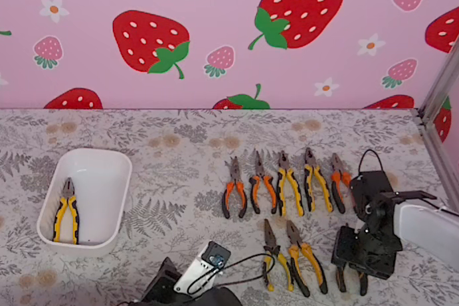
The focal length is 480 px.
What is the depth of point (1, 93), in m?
1.220
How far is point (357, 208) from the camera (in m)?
0.818
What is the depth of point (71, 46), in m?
1.121
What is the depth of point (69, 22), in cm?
107.1
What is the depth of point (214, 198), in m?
1.070
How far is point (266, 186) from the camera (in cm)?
108.0
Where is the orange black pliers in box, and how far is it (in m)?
(254, 182), 1.088 m
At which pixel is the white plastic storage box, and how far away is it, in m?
(101, 178), 1.091 m
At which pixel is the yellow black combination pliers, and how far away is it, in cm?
(68, 200), 104.8 cm
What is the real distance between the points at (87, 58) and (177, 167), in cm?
33.7
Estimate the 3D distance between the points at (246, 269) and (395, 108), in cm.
63.8
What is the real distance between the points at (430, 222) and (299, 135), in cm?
58.5
